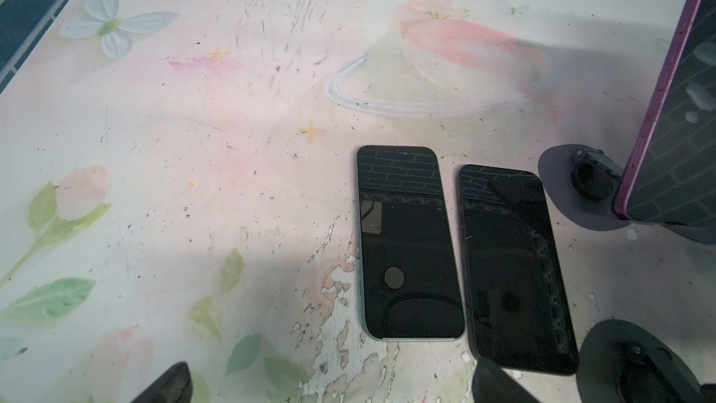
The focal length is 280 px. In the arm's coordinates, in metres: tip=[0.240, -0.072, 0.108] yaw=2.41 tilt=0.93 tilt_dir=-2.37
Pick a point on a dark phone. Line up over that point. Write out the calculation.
Dark phone: pixel (520, 323)
Going straight down, the gripper lands at: (313, 367)
Gap right in the image ≈ 0.146 m
Gap up in the image ≈ 0.024 m
Image right, in the arm's axes = (cos(yaw), sin(yaw)) = (cos(2.41), sin(2.41)) = (-0.744, 0.668)
Image up, in the arm's axes = (-sin(yaw), cos(yaw)) = (-0.668, -0.744)
Move = gap right × image right + gap up × image up = 0.146 × (-0.744, 0.668) + 0.024 × (-0.668, -0.744) = (-0.125, 0.080) m
New position = tip + move = (0.240, -0.072) + (-0.125, 0.080) = (0.115, 0.008) m
Distance to move = √((-0.125)² + 0.080²) = 0.148 m
Lined up already (within 0.02 m)? 0.148 ≥ 0.02, so no
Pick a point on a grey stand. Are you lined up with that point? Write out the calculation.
Grey stand: pixel (584, 206)
Going straight down, the gripper lands at: (313, 367)
Gap right in the image ≈ 0.238 m
Gap up in the image ≈ 0.115 m
Image right, in the arm's axes = (cos(yaw), sin(yaw)) = (cos(2.41), sin(2.41)) = (-0.744, 0.668)
Image up, in the arm's axes = (-sin(yaw), cos(yaw)) = (-0.668, -0.744)
Move = gap right × image right + gap up × image up = 0.238 × (-0.744, 0.668) + 0.115 × (-0.668, -0.744) = (-0.254, 0.073) m
New position = tip + move = (0.240, -0.072) + (-0.254, 0.073) = (-0.014, 0.001) m
Distance to move = √((-0.254)² + 0.073²) = 0.264 m
Lined up (within 0.02 m)? 0.264 ≥ 0.02, so no
